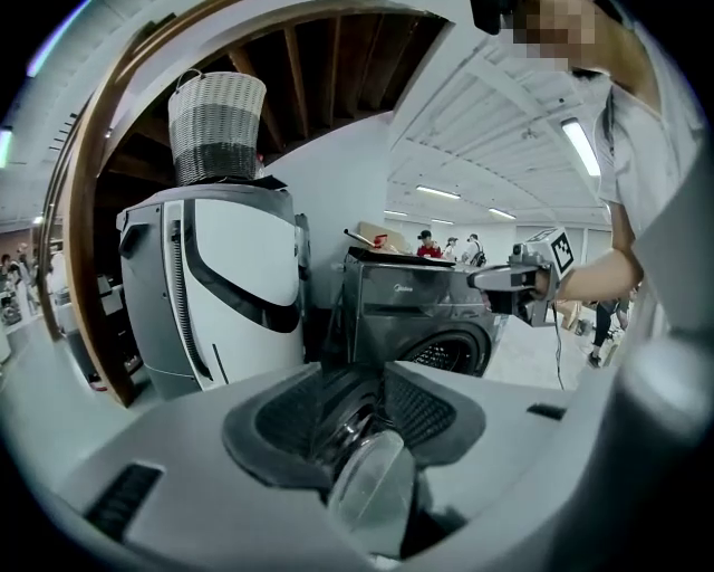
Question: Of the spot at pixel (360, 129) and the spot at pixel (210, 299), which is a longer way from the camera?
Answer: the spot at pixel (360, 129)

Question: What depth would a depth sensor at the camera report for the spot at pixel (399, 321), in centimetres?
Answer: 43.2 centimetres

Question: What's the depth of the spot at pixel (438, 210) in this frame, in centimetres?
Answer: 562.0 centimetres

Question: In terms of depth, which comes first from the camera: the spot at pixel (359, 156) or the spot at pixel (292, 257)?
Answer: the spot at pixel (292, 257)

